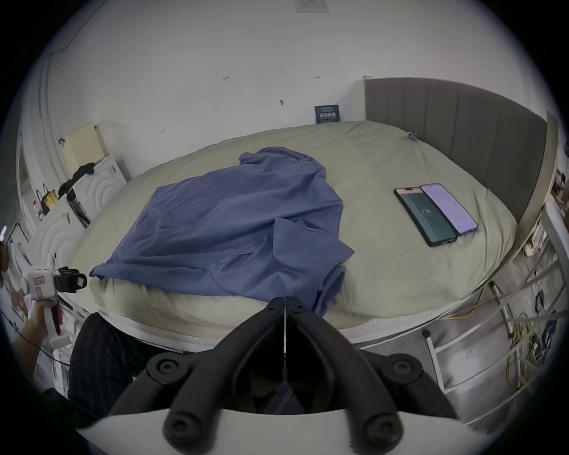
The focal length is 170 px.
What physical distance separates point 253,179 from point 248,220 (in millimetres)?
127

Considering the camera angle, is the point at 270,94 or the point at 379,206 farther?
the point at 270,94

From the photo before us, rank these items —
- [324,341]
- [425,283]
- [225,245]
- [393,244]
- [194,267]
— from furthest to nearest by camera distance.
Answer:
[225,245] → [194,267] → [393,244] → [425,283] → [324,341]

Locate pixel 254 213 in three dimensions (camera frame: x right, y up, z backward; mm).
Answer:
(-55, 27, -306)

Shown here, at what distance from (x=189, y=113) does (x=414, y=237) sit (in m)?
1.458

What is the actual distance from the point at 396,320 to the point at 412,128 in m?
0.756

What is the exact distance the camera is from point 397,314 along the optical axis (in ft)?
0.585

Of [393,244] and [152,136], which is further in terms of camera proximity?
[152,136]

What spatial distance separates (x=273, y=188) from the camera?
13.32 inches

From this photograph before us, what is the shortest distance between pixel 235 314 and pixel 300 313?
16.8 cm

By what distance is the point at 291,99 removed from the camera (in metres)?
0.942

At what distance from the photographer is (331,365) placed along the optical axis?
1.86 inches

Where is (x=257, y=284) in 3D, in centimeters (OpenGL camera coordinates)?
(-3.8, -7.8, -22.4)

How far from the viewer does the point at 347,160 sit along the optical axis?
1.467 ft

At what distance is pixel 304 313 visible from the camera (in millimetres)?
84

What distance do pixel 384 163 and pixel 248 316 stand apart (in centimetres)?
49.9

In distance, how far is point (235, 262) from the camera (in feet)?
0.840

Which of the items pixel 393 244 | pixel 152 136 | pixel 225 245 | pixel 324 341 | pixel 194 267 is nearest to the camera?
pixel 324 341

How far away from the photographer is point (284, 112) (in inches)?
39.50

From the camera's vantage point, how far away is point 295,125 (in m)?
1.072

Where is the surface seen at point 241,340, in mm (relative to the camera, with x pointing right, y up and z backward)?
(-19, -50, -62)

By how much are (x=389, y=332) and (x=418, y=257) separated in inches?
4.86

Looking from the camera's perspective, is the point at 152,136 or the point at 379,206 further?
the point at 152,136
